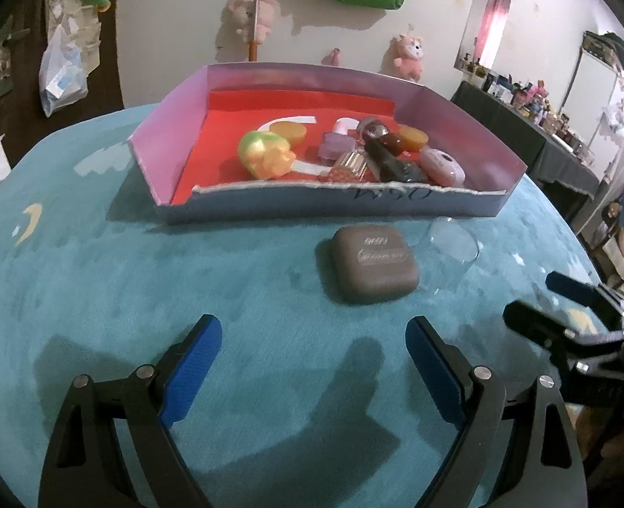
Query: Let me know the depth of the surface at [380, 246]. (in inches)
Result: 5.8 in
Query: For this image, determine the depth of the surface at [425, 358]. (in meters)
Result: 0.089 m
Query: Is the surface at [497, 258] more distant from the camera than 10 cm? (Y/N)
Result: Y
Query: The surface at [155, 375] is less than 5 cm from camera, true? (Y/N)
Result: N
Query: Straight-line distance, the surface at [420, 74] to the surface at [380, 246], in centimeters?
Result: 141.5 cm
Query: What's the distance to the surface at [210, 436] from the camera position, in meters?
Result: 0.087 m
